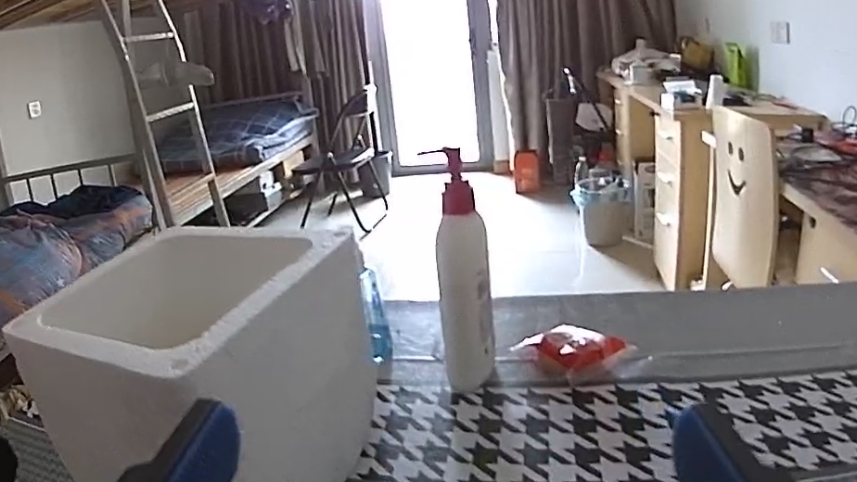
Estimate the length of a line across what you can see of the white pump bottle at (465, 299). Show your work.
Actual span ≈ 19.3 cm
Opposite edges: (455, 151), (472, 391)
Span in pixels = √((472 − 455)² + (391 − 151)²) = 241 px
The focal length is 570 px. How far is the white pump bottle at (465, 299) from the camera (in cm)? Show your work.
Distance from the camera = focal length × actual span / span in pixels = 570 × 19.3 / 241 = 45.6 cm
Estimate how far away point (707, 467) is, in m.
0.093
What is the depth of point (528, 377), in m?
0.472
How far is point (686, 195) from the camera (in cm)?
180.3
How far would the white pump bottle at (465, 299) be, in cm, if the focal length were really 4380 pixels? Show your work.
Distance from the camera = focal length × actual span / span in pixels = 4380 × 19.3 / 241 = 350.8 cm
